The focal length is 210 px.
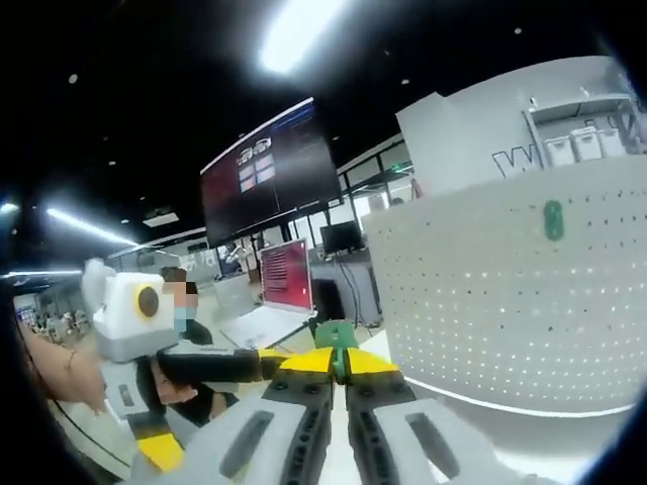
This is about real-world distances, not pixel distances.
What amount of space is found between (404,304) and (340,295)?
2.349 m

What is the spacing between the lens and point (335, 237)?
118.73 inches

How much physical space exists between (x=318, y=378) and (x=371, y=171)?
4.564 meters

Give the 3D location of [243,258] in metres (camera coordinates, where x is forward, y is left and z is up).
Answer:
(4.290, 2.007, -0.204)

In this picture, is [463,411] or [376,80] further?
[376,80]

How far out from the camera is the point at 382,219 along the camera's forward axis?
0.362m

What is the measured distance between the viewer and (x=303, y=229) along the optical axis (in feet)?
17.412

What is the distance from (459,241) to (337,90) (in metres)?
2.586

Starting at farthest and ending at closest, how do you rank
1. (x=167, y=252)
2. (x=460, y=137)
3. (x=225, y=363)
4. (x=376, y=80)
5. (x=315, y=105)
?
(x=167, y=252) → (x=460, y=137) → (x=376, y=80) → (x=315, y=105) → (x=225, y=363)

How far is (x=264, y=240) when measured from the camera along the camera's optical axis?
4.174m

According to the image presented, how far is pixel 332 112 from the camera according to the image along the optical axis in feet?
8.261

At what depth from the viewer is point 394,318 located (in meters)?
0.393

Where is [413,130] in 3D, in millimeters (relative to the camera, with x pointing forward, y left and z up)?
(2496, -1064, 1627)

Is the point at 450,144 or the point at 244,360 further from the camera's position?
the point at 450,144

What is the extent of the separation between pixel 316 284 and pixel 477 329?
2.516 m

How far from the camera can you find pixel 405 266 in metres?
0.345

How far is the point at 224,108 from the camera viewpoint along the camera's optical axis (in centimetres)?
179.6

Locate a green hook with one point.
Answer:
(334,334)
